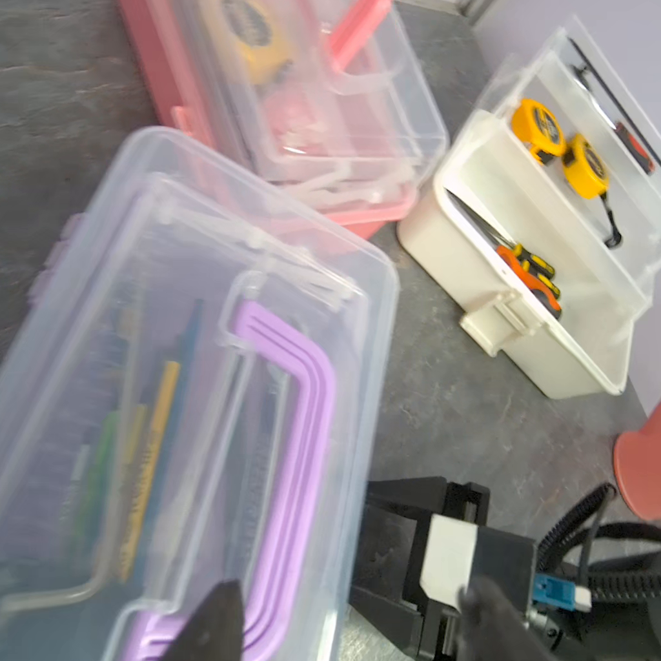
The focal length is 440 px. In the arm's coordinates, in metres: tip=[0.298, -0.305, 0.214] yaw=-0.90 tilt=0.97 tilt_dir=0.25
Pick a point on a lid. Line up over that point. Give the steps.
Lid: at (297, 73)
Where the gripper would land: (171, 569)
Offset right in the image: about 0.010 m
Offset up in the image: about 0.243 m
Image right, in the arm's axes = (cos(yaw), sin(yaw)) = (cos(-0.90), sin(-0.90)) = (0.622, -0.783)
Image up, in the arm's axes = (-sin(yaw), cos(yaw)) = (0.783, 0.622)
Move = offset right * image right + offset up * image up = 0.010 * (0.622, -0.783) + 0.243 * (0.783, 0.622) = (0.196, 0.143) m
Target = tip + move = (0.298, -0.305) + (0.196, 0.143) = (0.494, -0.162) m
Length of the move = sqrt(0.196^2 + 0.143^2) = 0.243 m
Lined up before moving (within 0.02 m)? 0.243 >= 0.02, so no
